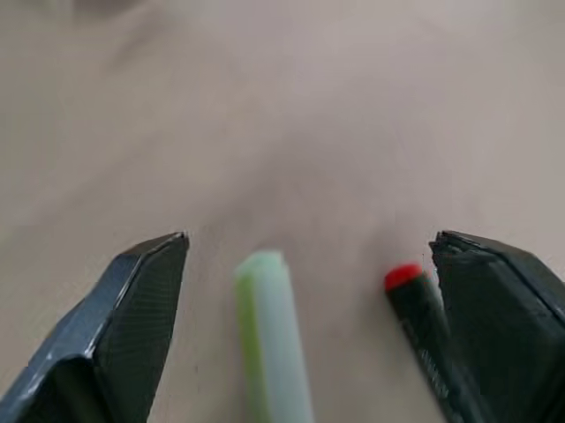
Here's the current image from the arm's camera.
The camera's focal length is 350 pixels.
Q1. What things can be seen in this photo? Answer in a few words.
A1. Two pen-like objects, dark gripper fingers, pale surface

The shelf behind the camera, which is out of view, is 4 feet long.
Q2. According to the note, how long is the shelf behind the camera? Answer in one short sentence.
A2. The shelf is 4 feet long.

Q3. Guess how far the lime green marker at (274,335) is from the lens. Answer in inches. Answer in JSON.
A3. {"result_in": 5.0}

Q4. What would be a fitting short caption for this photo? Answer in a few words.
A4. Gripper reaching over two slim objects

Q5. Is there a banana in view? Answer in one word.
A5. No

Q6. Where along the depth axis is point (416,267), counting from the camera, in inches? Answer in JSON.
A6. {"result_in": 5.7}

